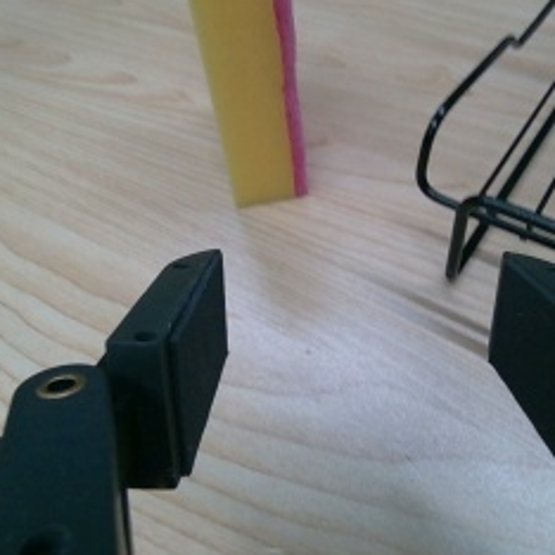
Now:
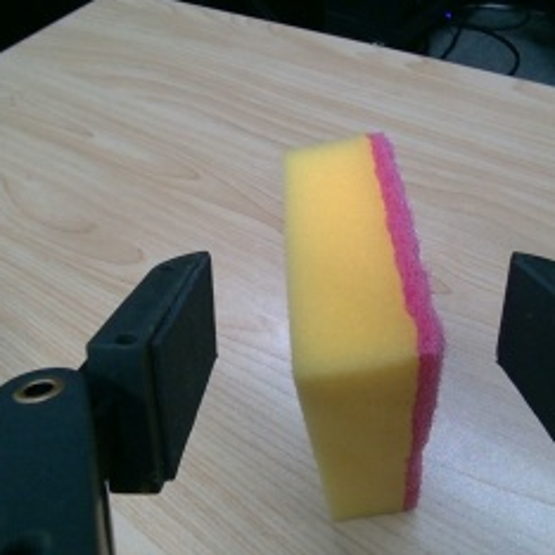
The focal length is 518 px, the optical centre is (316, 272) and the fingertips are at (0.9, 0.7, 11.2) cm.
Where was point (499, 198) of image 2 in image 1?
[391, 6]
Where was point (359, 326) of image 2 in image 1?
out of view
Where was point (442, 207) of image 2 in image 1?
[342, 14]
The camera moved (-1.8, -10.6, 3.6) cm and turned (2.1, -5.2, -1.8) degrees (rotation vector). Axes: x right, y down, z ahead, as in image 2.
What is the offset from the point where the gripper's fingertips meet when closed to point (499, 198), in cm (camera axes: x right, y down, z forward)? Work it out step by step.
Same point in image 1: (391, 6)
Lens distortion: small
Corrected for the turn = (391, 6) rotated by (-2.1, 5.2, 1.8) degrees = (446, 28)
Parallax in y = 28 - 198 = -170 px
Pixels from centre = 28 - 272 = -244 px
Depth = (focal length · move down - pixels from centre · move ahead) / parallax = (518 · (-10.6) - (-244) · 3.6) / (-170) = (-5490.8 - (-878.4)) / (-170) = -4612.4 / (-170) = 27.1 cm
Right of the camera = (x - centre x) · depth / focal length = (499 - 316) · 27.1 / 518 = 9.6 cm
Down from the camera = (y - centre y) · depth / focal length = (198 - 272) · 27.1 / 518 = -3.9 cm
From the fingertips = (right, down, depth) - fingertips = (9.6, -3.9, 27.1) - (0.9, 0.7, 11.2) = (8.7, -4.6, 15.9) cm
Would closing now pinch that exact spot? no
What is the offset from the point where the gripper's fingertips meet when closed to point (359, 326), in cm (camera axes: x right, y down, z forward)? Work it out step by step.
Same point in image 1: out of view, so can't triangulate
Depth by eye ≈ 9.9 cm
Right of the camera = (x - centre x) · depth / focal length = (359 - 316) · 9.9 / 518 = 0.8 cm
Down from the camera = (y - centre y) · depth / focal length = (326 - 272) · 9.9 / 518 = 1.0 cm
From the fingertips = (right, down, depth) - fingertips = (0.8, 1.0, 9.9) - (0.9, 0.7, 11.2) = (-0.1, 0.3, -1.3) cm
Would closing now pinch that exact spot? yes
